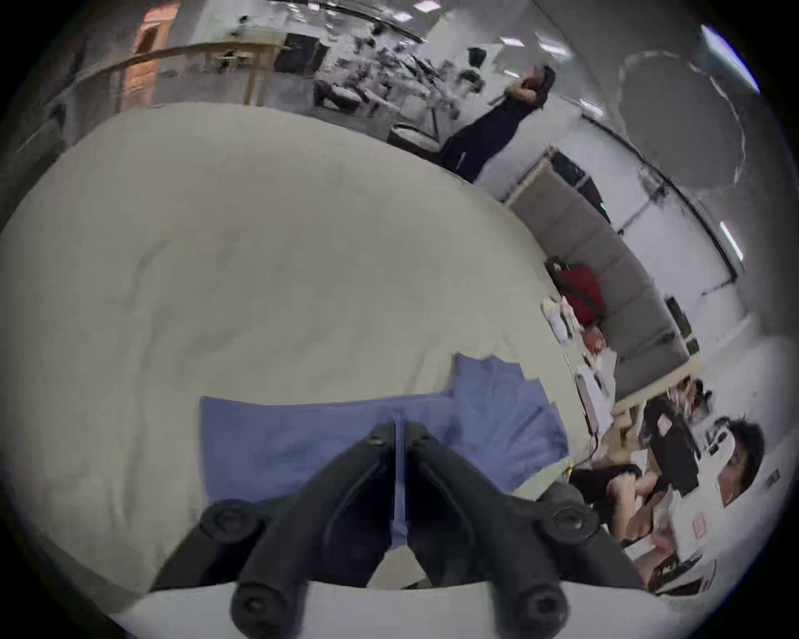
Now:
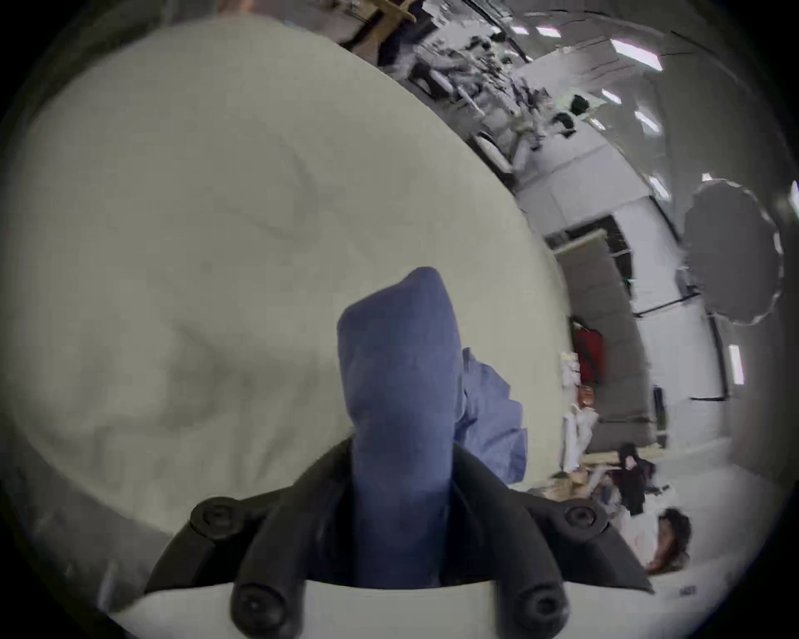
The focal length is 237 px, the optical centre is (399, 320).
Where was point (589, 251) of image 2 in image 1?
[541, 185]
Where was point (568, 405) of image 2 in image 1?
[578, 358]
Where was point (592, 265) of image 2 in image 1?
[549, 197]
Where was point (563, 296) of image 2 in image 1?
[530, 244]
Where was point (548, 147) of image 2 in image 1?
[466, 109]
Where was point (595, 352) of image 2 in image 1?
[587, 287]
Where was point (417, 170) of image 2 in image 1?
[275, 176]
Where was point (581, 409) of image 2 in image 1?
[595, 354]
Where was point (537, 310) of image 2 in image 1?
[492, 266]
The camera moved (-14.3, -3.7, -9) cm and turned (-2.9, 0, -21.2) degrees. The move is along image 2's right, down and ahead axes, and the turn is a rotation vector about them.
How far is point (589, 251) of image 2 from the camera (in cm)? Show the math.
In image 1: (541, 185)
Lens distortion: too large to triangulate
Depth ≈ 103.8 cm
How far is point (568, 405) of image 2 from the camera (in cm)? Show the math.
In image 1: (578, 358)
Lens distortion: too large to triangulate
Depth ≈ 66.5 cm
